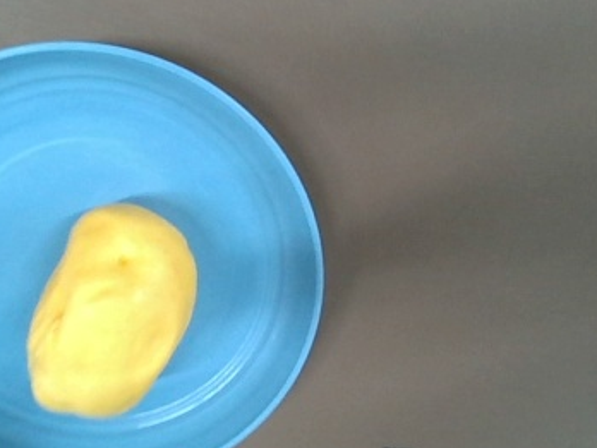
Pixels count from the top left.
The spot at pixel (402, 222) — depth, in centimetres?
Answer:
30.0 centimetres
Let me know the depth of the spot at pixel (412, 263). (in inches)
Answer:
12.1 inches
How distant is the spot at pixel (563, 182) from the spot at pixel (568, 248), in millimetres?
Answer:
31 millimetres
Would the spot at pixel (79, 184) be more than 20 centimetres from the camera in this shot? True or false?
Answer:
true
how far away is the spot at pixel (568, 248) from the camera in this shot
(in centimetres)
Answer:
31.4 centimetres
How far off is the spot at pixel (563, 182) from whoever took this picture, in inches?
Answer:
12.0 inches
